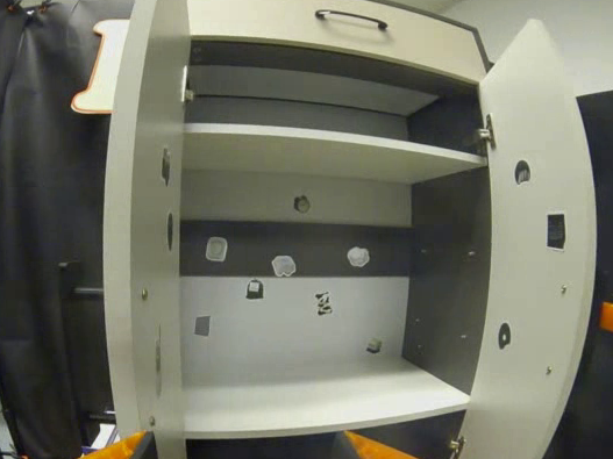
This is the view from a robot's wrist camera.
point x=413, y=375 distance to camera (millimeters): 673
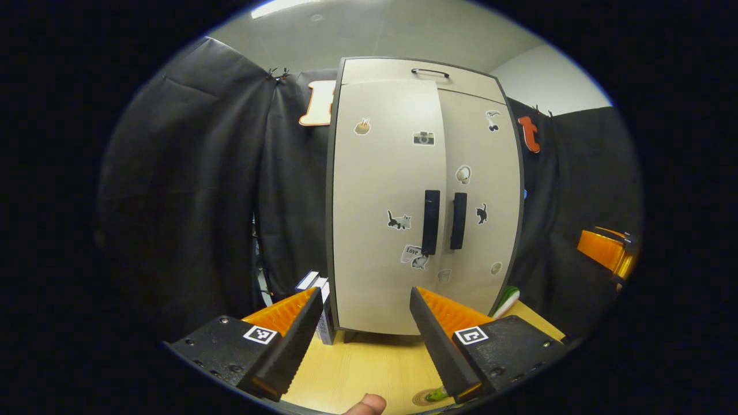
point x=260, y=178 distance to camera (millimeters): 737
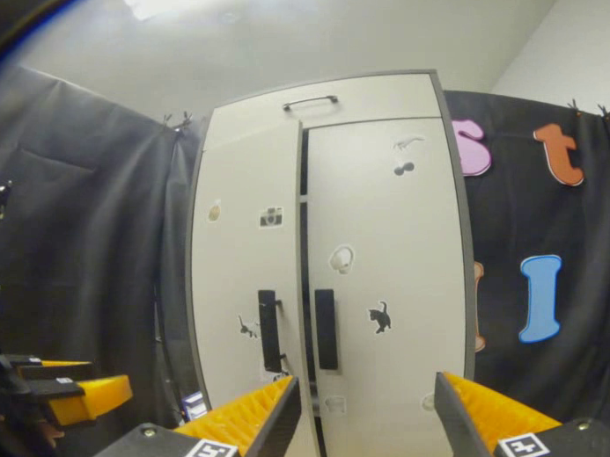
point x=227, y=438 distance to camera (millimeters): 73
